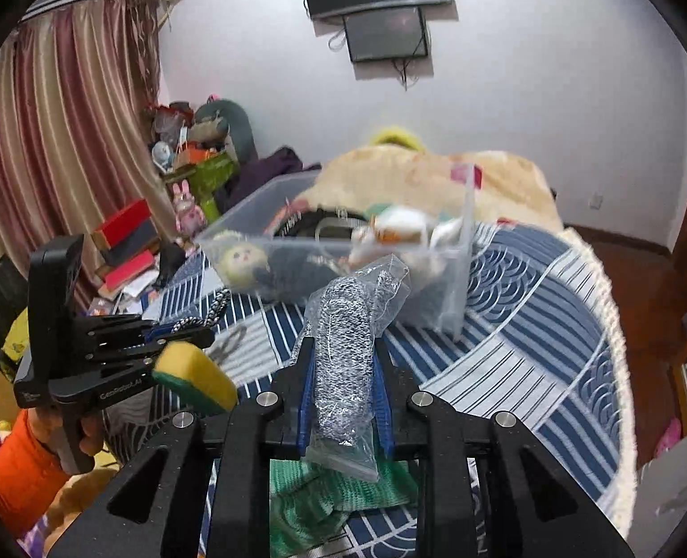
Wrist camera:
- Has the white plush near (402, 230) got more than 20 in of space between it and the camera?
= no
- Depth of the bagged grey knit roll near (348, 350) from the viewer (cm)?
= 11.2
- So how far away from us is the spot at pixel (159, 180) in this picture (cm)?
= 142.0
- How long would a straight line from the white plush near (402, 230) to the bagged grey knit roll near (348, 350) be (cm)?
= 9.6
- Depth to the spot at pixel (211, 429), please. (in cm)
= 6.6
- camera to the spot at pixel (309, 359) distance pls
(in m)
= 0.101
